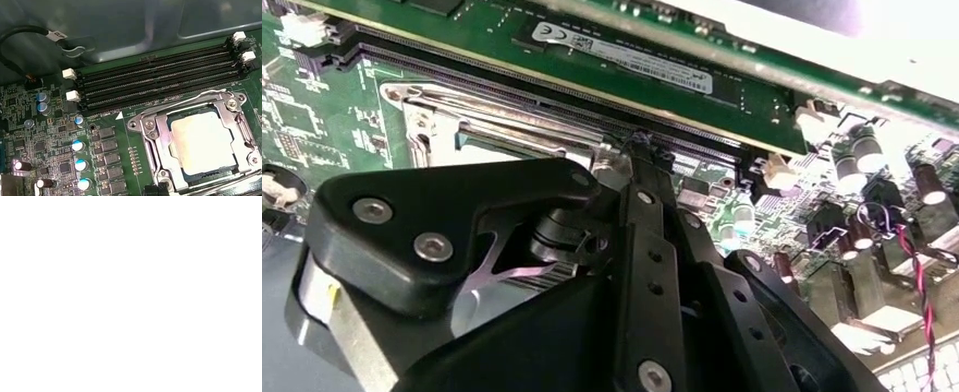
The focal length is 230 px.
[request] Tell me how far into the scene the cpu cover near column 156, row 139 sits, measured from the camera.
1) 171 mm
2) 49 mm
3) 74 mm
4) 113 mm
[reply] 1
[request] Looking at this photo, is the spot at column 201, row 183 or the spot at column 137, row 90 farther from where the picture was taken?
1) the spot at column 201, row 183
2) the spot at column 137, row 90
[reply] 2
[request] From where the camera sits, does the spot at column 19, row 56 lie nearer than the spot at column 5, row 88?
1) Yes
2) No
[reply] 1
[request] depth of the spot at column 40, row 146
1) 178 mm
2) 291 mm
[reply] 1
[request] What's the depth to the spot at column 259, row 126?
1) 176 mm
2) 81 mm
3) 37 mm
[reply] 1
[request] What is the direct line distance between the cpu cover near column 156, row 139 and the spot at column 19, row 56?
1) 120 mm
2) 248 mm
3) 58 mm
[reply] 1
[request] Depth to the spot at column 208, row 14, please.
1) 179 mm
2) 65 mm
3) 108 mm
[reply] 1
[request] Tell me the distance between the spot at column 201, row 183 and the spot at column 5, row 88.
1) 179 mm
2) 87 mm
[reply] 1
